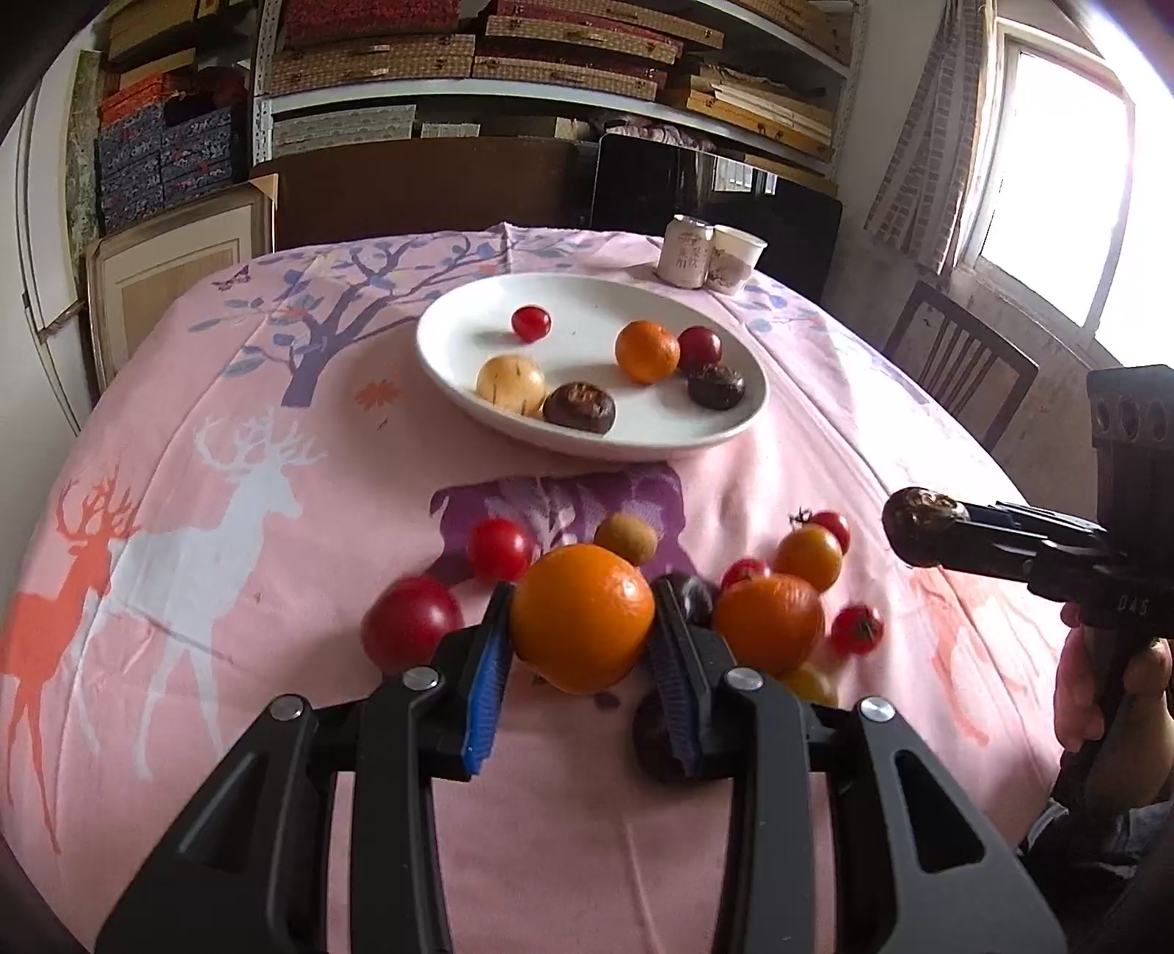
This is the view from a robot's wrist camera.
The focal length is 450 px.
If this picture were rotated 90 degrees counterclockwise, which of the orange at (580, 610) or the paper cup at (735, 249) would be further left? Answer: The paper cup.
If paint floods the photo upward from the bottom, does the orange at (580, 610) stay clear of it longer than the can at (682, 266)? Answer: No.
